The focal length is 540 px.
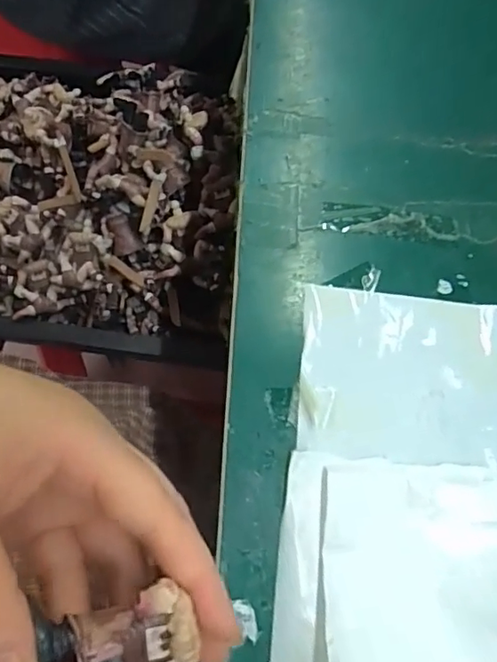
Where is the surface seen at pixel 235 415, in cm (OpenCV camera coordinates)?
(-0.8, 3.8, 25.1)

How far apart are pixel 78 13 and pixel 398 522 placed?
61.5 centimetres

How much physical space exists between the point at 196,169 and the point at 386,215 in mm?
191

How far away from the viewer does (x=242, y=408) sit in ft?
0.828

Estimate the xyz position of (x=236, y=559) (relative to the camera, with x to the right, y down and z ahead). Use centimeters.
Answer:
(-0.7, 9.4, 23.1)

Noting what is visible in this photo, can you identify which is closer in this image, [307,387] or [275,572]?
[275,572]

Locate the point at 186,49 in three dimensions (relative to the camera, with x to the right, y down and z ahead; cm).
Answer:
(-7.8, -34.9, 63.9)

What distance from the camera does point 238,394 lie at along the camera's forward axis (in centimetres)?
25.3

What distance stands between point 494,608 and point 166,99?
1.361ft

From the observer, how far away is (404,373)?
0.267m

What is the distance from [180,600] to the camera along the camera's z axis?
0.173 meters

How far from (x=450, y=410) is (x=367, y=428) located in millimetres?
40

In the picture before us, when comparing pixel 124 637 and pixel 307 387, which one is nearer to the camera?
pixel 124 637

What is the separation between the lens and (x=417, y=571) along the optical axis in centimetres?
23.0

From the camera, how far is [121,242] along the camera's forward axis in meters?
0.447

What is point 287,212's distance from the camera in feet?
0.954

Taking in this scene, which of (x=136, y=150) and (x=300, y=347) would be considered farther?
(x=136, y=150)

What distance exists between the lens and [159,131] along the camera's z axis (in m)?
0.428

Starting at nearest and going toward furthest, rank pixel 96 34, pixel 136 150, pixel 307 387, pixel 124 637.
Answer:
pixel 124 637 → pixel 307 387 → pixel 136 150 → pixel 96 34

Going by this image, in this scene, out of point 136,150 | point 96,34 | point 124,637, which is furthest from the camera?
point 96,34

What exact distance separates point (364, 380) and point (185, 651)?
0.140m

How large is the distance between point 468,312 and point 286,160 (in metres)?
0.123

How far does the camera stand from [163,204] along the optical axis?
437mm
